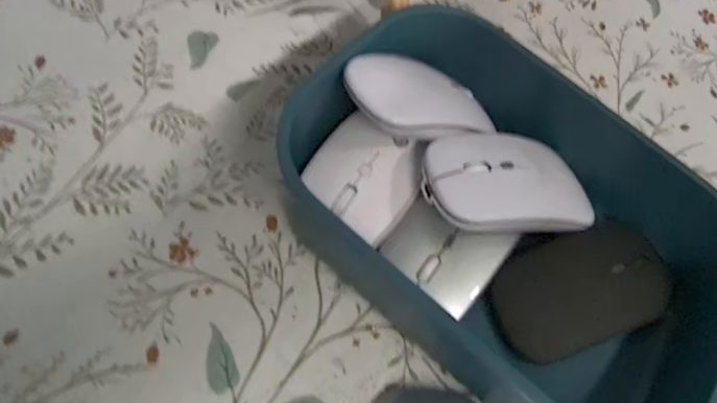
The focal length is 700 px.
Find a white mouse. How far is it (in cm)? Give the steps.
Position in the image: (501, 184)
Endpoints: (508, 135), (508, 232)
Apparent size = 232 − 135 = 97 px
Real size ≈ 5.4 cm
Depth = focal length × real size ÷ apparent size = 700 × 5.4 ÷ 97 = 39.0 cm
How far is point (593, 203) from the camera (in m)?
0.434
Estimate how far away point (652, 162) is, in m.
0.402
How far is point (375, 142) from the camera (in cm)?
39.0
